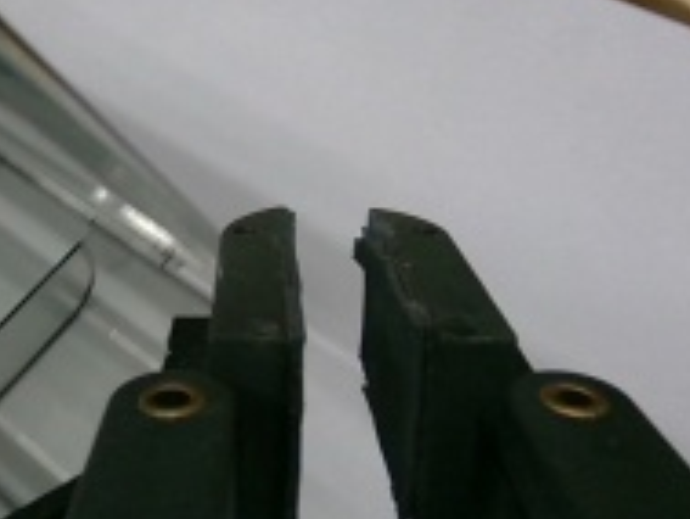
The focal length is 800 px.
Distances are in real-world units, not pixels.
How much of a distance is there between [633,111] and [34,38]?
0.207 meters

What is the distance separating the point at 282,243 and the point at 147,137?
0.173 meters

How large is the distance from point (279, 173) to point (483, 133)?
0.066 metres

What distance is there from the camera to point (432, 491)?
8.0 centimetres

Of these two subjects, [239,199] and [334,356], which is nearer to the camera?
[334,356]

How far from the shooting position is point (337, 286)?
0.230 metres

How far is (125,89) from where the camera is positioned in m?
0.264

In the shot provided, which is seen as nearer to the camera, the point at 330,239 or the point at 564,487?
the point at 564,487

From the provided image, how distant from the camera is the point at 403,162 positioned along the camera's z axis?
25.2 centimetres

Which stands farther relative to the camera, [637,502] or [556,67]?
[556,67]

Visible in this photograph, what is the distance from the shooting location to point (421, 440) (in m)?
0.078

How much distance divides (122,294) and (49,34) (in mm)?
114

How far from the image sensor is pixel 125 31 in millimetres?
277

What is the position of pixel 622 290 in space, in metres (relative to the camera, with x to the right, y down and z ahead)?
(0.077, 0.008, 0.232)

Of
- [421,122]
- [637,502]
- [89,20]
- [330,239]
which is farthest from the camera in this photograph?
[89,20]

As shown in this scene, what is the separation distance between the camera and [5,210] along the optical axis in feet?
0.783

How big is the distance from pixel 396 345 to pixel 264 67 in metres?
0.203

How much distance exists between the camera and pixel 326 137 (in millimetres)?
256

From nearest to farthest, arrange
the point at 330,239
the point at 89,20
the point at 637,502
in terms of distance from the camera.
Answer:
1. the point at 637,502
2. the point at 330,239
3. the point at 89,20

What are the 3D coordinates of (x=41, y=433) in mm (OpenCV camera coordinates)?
(-81, 46, 206)

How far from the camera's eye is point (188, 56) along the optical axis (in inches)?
10.71

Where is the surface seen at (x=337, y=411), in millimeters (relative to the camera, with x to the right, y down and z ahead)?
(-3, 40, 212)

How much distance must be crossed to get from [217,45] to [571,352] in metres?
0.155
